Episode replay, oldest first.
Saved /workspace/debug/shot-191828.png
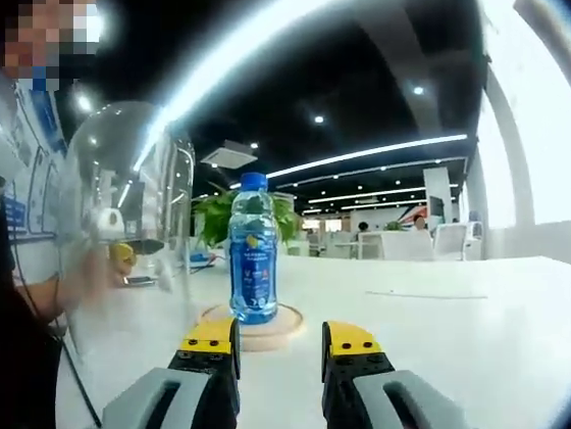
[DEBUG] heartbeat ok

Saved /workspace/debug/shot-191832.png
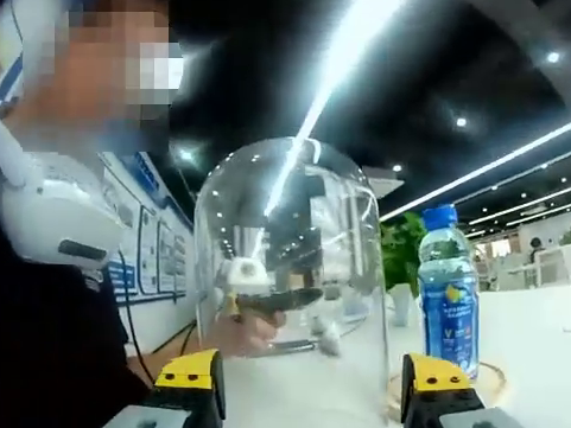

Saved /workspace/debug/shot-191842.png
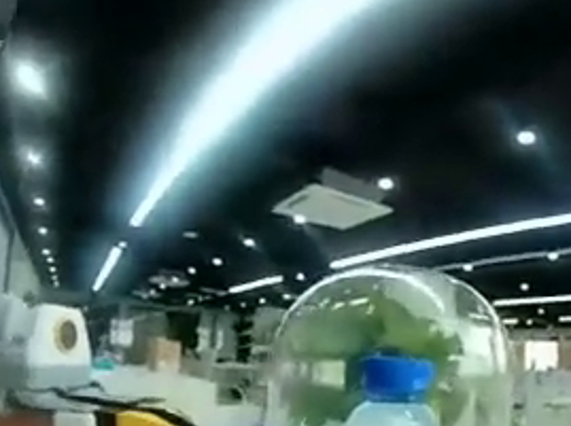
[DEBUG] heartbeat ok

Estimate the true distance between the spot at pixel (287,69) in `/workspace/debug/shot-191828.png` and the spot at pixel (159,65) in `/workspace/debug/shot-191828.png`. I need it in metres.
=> 1.61
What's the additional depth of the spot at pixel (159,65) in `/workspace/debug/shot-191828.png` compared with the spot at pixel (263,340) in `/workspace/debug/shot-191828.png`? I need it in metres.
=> 1.60
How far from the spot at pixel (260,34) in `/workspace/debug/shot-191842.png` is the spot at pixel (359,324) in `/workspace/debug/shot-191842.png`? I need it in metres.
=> 2.70
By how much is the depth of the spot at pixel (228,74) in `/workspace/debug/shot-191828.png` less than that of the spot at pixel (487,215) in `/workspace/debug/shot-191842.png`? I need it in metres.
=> 1.83
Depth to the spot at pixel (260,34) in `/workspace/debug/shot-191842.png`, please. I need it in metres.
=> 2.66
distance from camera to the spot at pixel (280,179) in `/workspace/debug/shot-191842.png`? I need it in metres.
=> 4.28
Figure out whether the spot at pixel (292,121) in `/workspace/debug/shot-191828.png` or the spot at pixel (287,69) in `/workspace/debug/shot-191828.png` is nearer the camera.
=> spot at pixel (287,69) in `/workspace/debug/shot-191828.png`
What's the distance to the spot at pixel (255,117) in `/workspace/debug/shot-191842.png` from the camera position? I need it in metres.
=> 3.56
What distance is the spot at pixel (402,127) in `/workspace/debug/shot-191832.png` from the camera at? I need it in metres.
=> 2.90
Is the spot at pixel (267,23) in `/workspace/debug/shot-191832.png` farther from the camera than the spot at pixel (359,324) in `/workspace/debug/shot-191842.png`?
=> Yes
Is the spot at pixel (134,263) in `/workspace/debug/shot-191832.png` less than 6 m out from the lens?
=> Yes
